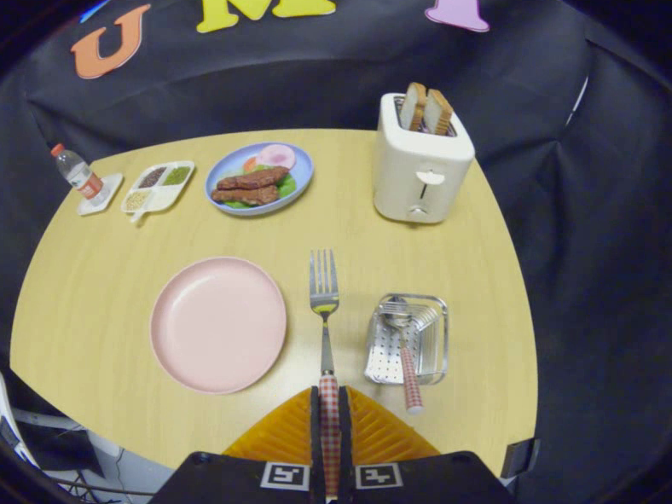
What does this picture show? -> A gripper holding a fork above a table set with plates, food, a toaster and a basket of utensils.
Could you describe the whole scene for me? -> A gripper holds a fork with a checkered handle over a light wooden table. On the table are an empty pink plate, a blue plate of food, a white toaster with bread in it, a metal basket with utensils, a divided white dish and a small bottle. Dark fabric hangs behind the table with colorful letters on it.
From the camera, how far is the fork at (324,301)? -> Depth: 19.7 cm.
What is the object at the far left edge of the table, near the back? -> A small clear bottle with a red cap
